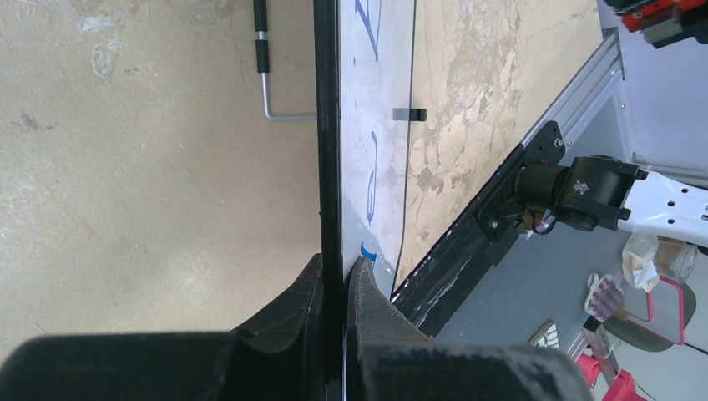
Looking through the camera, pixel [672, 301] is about 93.2 cm away.
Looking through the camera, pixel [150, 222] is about 28.9 cm away.
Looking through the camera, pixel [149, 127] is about 27.2 cm away.
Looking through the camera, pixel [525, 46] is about 47.7 cm away.
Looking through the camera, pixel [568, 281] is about 69.2 cm away.
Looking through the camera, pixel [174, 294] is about 31.4 cm away.
